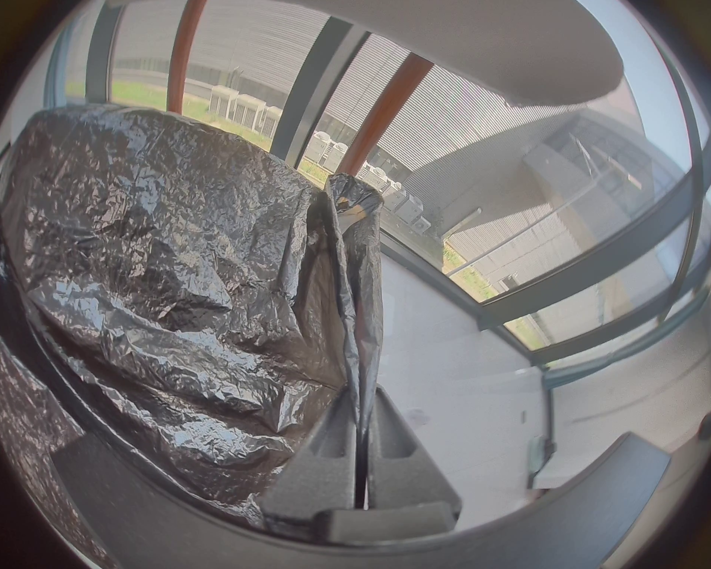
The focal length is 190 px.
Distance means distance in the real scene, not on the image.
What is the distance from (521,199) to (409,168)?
1.700 feet

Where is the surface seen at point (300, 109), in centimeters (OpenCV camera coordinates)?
(-15.8, -50.0, 42.1)

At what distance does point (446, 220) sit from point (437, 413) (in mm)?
878

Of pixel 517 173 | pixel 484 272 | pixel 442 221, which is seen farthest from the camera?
pixel 484 272

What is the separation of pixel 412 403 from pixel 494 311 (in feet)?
2.95

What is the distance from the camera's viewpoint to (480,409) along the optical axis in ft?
2.94

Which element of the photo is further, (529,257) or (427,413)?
(529,257)

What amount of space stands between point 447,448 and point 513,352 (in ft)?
4.62

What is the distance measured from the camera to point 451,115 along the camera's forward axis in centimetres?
48.0

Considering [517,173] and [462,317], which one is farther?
[462,317]

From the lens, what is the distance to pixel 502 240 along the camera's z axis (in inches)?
32.21

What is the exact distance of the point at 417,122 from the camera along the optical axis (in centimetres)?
52.9

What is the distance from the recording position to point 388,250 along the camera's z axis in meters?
0.91

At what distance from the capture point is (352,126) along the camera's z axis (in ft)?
1.90

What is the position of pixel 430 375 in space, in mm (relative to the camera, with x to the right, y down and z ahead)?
(335, 411, 788)

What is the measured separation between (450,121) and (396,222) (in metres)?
0.49

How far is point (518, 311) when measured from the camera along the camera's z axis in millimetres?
983

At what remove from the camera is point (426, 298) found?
39.20 inches

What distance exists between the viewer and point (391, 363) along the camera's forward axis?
707 millimetres

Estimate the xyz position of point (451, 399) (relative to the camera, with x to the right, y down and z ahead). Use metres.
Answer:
(0.470, 0.563, 0.801)

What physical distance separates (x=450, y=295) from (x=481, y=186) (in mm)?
654

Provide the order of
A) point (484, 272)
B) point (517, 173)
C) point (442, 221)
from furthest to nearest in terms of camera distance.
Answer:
point (484, 272) > point (442, 221) > point (517, 173)

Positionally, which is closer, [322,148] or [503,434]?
[322,148]
